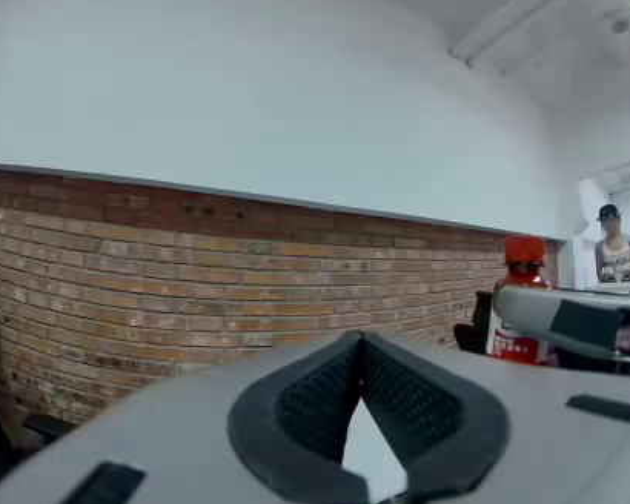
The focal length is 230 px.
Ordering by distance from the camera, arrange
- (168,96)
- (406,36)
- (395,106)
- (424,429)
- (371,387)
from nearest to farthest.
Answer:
1. (424,429)
2. (371,387)
3. (168,96)
4. (395,106)
5. (406,36)

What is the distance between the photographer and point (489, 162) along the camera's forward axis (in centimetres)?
117.7

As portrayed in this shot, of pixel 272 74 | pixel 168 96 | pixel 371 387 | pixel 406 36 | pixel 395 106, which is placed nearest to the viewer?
pixel 371 387

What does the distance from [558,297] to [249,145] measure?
86.8 centimetres

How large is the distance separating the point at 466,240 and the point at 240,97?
4.598 ft

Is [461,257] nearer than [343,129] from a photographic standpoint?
No

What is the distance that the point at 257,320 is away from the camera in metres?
0.88

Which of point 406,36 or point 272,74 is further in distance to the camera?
point 406,36

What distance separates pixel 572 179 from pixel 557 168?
232mm

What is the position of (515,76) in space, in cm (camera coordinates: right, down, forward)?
(206.8, -183.7, 144.2)

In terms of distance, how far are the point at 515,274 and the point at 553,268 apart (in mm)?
2801

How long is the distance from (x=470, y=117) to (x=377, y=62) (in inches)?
30.09

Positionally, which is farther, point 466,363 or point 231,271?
point 231,271

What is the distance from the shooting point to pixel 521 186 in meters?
1.30

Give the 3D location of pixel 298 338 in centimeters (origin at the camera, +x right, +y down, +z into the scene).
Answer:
(-6.9, 34.5, 92.3)

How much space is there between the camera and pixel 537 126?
1.56m

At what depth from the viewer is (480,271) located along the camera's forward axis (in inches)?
49.20

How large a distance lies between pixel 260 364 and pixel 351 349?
0.131 feet

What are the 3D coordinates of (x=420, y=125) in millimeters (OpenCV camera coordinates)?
(535, -659, 1007)

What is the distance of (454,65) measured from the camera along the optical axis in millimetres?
1170

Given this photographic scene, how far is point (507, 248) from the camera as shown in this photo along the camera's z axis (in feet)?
0.43

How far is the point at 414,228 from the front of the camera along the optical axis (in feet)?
3.64

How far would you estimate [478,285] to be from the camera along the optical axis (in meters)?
1.24
